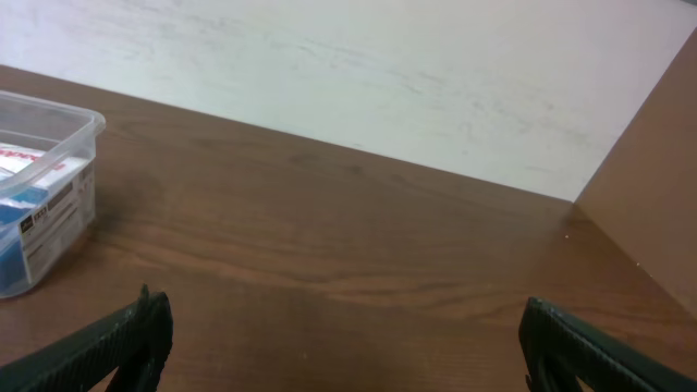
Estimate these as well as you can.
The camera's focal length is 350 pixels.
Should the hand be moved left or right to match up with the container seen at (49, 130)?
left
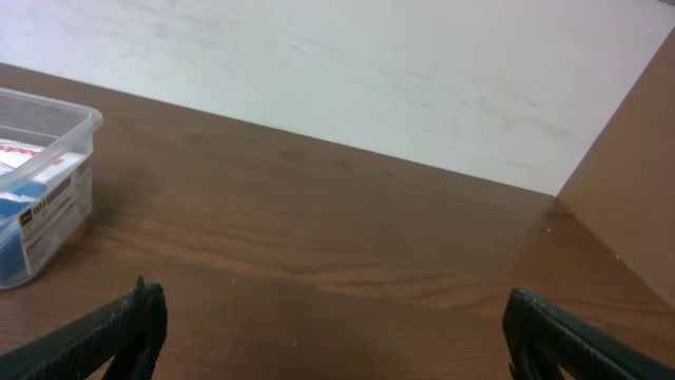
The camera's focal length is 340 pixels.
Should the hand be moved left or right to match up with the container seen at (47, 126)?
left
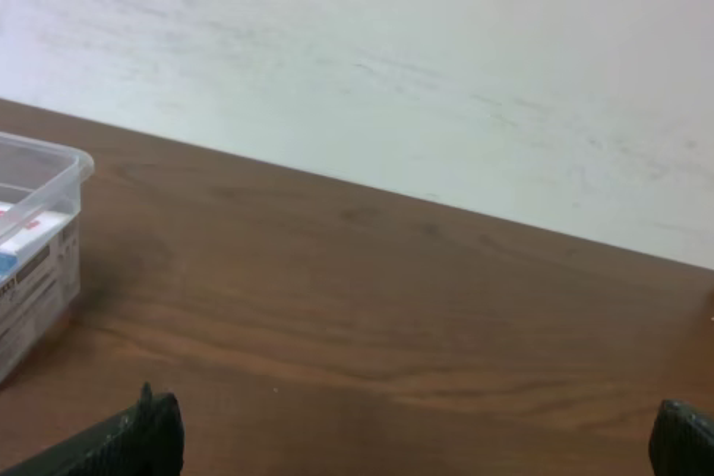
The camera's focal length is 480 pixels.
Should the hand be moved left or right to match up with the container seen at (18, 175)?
left
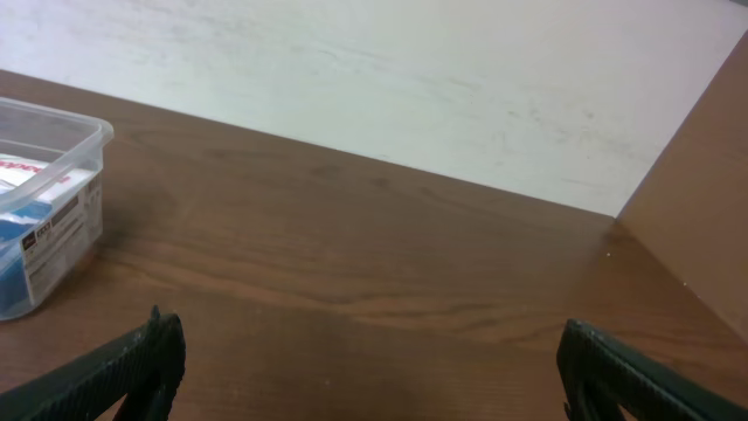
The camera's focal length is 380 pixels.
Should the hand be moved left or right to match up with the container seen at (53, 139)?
left
